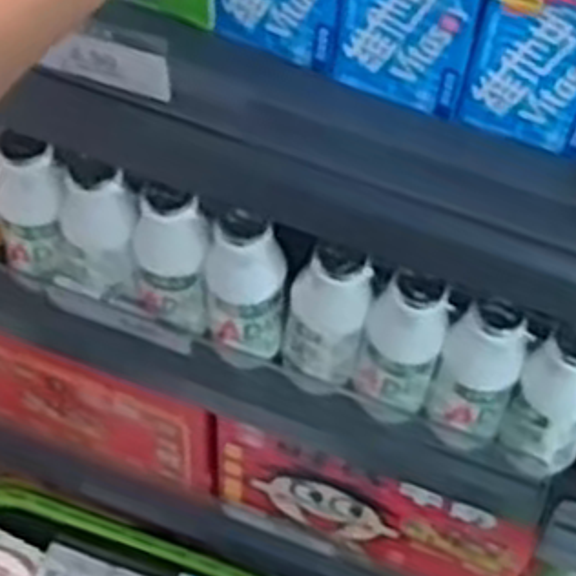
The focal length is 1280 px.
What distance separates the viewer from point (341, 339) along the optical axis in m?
0.80

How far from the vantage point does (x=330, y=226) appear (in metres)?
0.74

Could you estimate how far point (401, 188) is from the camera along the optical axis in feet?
2.21

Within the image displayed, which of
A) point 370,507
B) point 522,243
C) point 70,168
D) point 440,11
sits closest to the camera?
point 440,11

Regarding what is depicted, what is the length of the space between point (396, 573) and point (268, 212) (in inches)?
18.12

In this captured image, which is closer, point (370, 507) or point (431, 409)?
point (431, 409)

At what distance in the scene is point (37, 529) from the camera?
121.7 cm

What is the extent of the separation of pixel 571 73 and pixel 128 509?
0.81 m

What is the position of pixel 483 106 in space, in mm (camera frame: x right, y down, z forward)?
(96, -89, 621)

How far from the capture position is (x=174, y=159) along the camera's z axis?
2.481 ft

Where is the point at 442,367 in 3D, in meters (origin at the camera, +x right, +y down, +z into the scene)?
(0.094, 0.048, 0.789)

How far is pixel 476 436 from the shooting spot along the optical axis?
32.99 inches

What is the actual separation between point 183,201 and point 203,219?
0.02 metres

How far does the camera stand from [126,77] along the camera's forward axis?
62.1 centimetres

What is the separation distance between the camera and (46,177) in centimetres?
78.5

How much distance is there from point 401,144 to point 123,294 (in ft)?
0.88

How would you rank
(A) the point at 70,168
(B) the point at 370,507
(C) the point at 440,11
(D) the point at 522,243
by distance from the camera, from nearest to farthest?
1. (C) the point at 440,11
2. (D) the point at 522,243
3. (A) the point at 70,168
4. (B) the point at 370,507

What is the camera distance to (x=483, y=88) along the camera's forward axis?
24.02 inches

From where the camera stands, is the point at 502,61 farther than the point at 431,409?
No

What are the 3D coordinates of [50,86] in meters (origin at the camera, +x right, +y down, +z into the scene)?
(-0.138, -0.117, 0.742)

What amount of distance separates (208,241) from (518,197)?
8.72 inches

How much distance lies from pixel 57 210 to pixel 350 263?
19.1 cm

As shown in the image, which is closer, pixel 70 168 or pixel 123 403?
pixel 70 168
